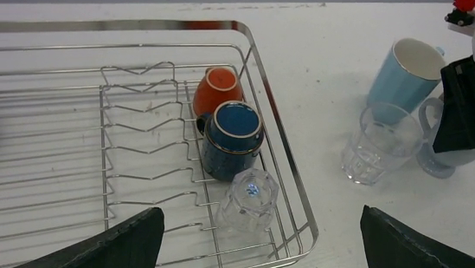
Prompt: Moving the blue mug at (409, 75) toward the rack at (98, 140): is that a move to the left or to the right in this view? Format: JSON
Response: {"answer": "left"}

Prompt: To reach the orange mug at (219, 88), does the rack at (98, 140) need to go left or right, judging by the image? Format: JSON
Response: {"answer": "right"}

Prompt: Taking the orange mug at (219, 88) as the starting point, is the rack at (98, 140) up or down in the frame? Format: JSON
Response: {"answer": "down"}

